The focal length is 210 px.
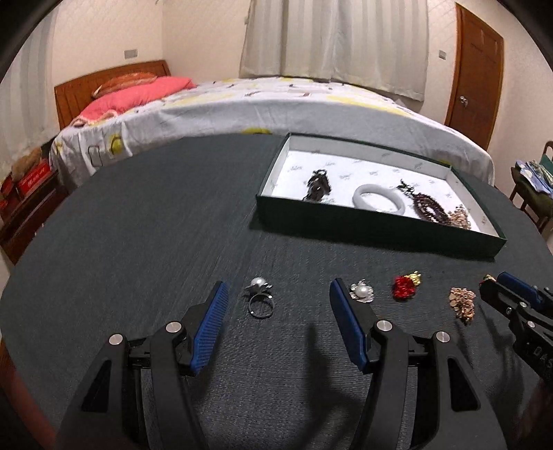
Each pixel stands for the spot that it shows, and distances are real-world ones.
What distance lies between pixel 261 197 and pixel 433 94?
7.465 feet

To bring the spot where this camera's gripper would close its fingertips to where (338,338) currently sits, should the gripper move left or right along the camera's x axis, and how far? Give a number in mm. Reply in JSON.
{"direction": "right", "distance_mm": 42}

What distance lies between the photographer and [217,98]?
56.9 centimetres

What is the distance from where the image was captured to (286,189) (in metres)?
0.26

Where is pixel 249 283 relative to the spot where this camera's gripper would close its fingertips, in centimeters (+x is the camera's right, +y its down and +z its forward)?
(-2.4, 0.7, 3.4)

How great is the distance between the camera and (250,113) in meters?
0.51

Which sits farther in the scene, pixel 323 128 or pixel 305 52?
pixel 305 52

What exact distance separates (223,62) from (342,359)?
2.18m

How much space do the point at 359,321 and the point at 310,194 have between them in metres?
0.18

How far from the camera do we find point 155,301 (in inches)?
5.80

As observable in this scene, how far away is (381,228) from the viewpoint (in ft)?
0.61

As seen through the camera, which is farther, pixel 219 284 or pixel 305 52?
pixel 305 52

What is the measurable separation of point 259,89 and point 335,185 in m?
0.76

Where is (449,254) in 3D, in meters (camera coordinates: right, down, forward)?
(0.197, 0.026, 0.186)

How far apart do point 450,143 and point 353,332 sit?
680mm

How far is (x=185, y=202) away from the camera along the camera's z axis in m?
0.25

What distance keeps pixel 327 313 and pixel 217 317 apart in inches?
3.32

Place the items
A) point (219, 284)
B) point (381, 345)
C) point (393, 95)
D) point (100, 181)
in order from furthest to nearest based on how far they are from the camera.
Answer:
point (393, 95) → point (100, 181) → point (219, 284) → point (381, 345)

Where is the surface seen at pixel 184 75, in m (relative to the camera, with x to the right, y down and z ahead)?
(-0.940, -1.542, 1.523)

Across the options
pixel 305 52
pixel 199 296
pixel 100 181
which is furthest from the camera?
pixel 305 52

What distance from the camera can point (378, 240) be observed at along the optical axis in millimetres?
198

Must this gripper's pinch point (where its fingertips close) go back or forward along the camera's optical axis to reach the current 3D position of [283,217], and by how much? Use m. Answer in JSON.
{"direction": "forward", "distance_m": 0.072}

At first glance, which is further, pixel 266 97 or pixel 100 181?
pixel 266 97

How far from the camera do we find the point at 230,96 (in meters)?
0.59

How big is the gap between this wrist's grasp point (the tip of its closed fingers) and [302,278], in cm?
4.4

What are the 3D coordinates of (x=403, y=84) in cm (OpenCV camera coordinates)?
(109.7, -129.5, 128.8)

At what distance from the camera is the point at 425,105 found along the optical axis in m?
1.41
